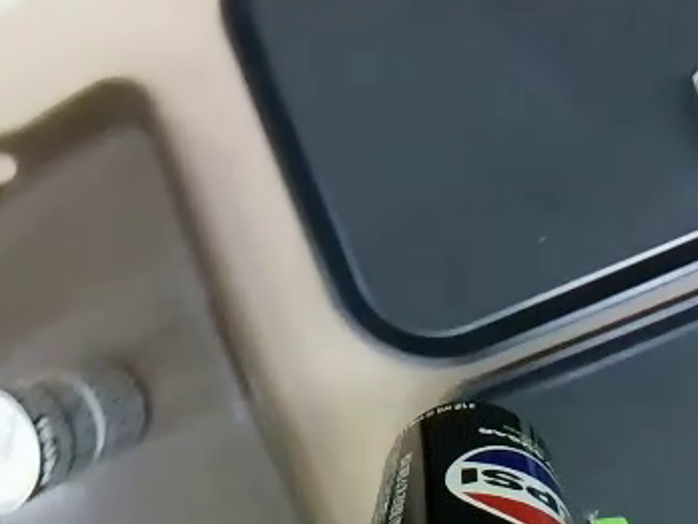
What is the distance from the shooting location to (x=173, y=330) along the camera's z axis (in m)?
0.39

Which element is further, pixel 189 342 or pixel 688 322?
pixel 189 342

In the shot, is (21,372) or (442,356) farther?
(21,372)

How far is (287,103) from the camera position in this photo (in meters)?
0.38

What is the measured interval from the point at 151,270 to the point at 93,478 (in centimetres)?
12.9

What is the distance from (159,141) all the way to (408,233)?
146 millimetres

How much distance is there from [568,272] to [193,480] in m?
0.23

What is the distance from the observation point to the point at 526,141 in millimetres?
353

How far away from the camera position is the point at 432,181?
36.2cm

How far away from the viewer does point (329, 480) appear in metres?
0.37

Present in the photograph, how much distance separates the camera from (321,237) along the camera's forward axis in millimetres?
369

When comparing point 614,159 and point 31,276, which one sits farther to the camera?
point 31,276

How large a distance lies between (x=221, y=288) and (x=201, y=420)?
2.86 inches

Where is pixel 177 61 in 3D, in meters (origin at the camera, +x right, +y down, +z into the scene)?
(-0.096, -0.113, 0.389)

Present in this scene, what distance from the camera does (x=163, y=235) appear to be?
0.39 metres

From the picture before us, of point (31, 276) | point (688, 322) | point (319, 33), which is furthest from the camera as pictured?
point (31, 276)

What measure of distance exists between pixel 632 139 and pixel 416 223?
0.12 m

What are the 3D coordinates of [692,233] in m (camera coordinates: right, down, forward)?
(0.172, -0.017, 0.338)

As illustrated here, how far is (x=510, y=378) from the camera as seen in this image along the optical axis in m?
0.35

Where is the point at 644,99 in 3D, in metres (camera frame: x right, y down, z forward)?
(0.147, -0.085, 0.342)

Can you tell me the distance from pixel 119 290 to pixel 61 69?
139 millimetres

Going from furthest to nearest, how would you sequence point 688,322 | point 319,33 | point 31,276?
point 31,276, point 319,33, point 688,322

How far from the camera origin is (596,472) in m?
0.35
